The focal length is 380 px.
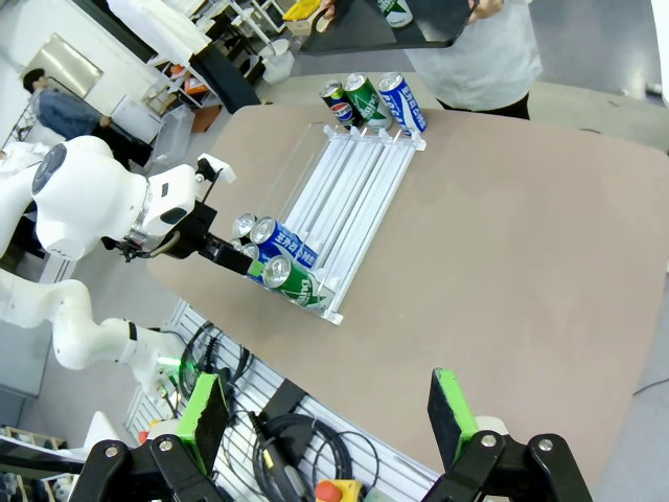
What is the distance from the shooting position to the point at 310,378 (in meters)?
0.62

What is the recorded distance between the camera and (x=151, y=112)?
12.144ft

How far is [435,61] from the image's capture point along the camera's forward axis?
0.72 metres

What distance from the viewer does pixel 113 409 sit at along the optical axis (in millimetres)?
2423

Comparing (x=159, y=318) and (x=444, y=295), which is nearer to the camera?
(x=444, y=295)

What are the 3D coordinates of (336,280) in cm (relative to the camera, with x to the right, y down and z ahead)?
(0.2, 3.3, 65.9)

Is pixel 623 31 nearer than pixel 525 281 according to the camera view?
No

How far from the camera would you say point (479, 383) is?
48.4 cm

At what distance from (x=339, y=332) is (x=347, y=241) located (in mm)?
167

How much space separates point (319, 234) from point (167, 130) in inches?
137.80

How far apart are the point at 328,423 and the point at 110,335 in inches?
22.48

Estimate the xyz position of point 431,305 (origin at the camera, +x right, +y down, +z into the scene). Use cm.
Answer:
(14.6, 6.8, 56.7)

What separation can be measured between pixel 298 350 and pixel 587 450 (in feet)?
1.61

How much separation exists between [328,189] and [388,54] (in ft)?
6.70

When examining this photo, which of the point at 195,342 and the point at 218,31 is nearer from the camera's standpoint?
the point at 195,342

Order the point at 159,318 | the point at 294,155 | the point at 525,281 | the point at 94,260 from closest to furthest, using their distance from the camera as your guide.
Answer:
the point at 525,281 < the point at 294,155 < the point at 159,318 < the point at 94,260

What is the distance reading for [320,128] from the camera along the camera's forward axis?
87.7 centimetres

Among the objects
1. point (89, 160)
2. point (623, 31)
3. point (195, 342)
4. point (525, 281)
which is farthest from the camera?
point (623, 31)

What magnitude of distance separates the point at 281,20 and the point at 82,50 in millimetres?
2330

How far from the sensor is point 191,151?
3.23 metres

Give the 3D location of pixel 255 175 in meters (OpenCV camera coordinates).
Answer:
(-0.201, -0.218, 0.933)

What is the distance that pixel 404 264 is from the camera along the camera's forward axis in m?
0.62

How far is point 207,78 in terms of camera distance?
7.621ft
